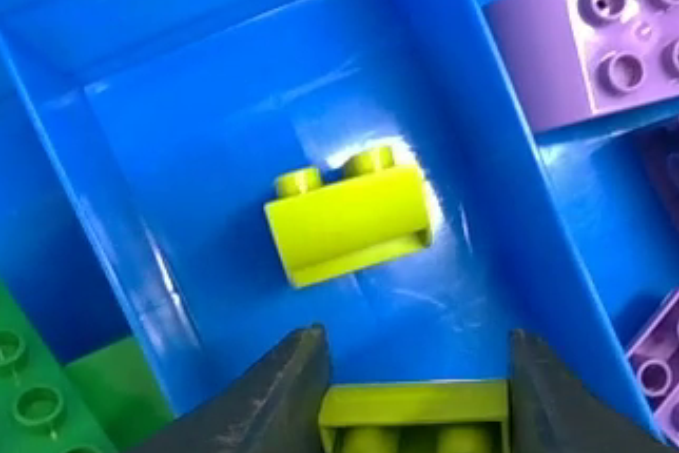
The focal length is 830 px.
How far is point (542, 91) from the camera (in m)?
0.183
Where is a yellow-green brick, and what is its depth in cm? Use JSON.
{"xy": [351, 224], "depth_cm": 16.6}
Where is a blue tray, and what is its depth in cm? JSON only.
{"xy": [55, 87], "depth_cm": 16.3}
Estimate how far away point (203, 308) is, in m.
0.198
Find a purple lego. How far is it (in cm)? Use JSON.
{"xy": [631, 34], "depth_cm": 18.4}
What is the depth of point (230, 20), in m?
0.193
